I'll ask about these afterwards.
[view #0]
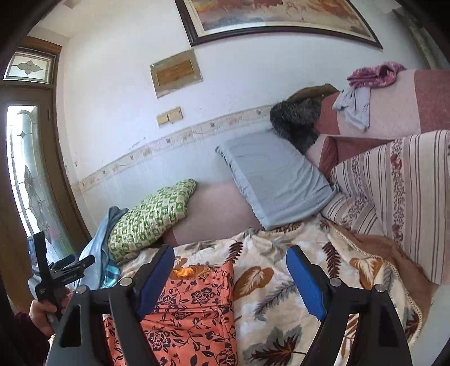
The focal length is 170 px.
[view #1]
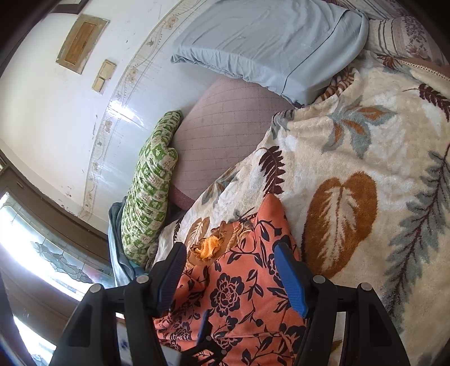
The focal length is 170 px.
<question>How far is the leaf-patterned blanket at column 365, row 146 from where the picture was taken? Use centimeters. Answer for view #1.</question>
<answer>18 cm</answer>
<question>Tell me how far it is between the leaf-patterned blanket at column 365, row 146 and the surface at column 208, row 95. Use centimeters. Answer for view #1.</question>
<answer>47 cm</answer>
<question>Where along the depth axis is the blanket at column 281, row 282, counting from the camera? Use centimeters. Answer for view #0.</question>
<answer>45 cm</answer>
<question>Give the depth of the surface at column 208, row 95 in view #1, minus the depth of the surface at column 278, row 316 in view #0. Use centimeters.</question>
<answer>15 cm</answer>
